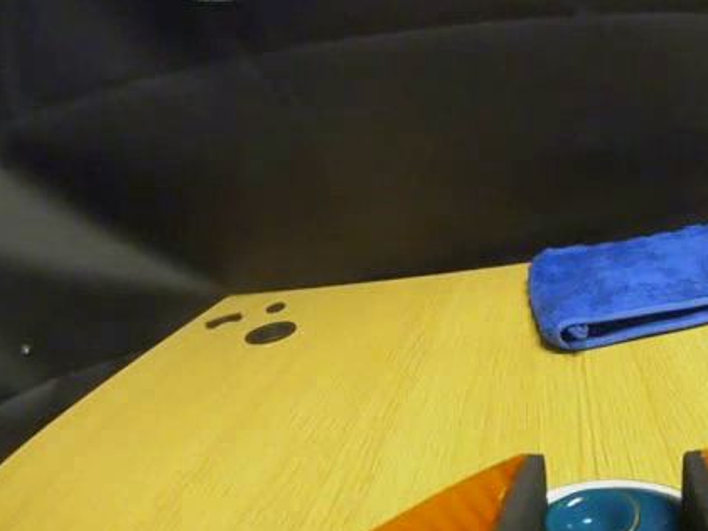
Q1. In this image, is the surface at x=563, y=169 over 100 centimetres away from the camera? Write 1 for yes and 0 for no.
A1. 0

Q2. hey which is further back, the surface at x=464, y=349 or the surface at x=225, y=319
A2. My answer is the surface at x=225, y=319.

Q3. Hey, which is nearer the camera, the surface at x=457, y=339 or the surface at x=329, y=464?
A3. Should be the surface at x=329, y=464.

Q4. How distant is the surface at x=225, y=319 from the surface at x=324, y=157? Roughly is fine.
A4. Looks like 24 centimetres.

